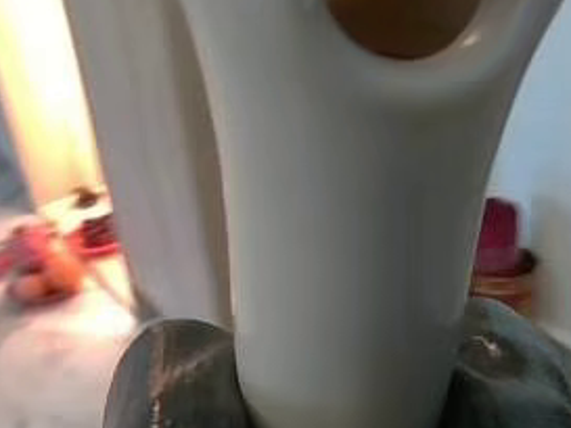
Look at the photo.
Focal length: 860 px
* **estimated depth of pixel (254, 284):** 7.3 cm
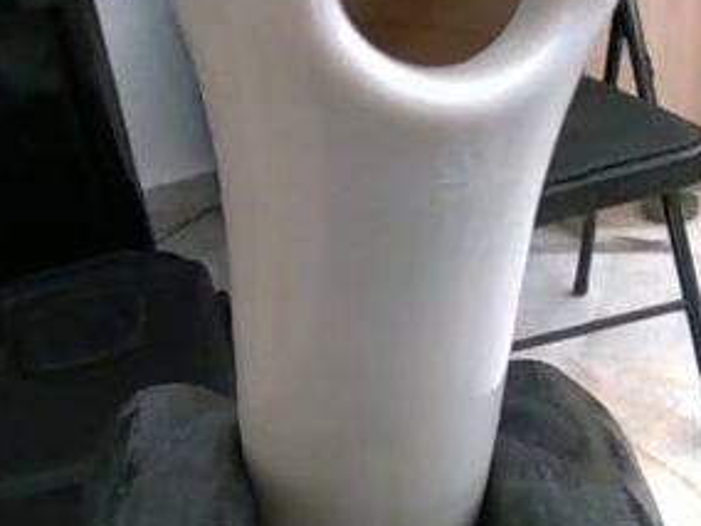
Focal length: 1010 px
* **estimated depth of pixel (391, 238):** 6.5 cm
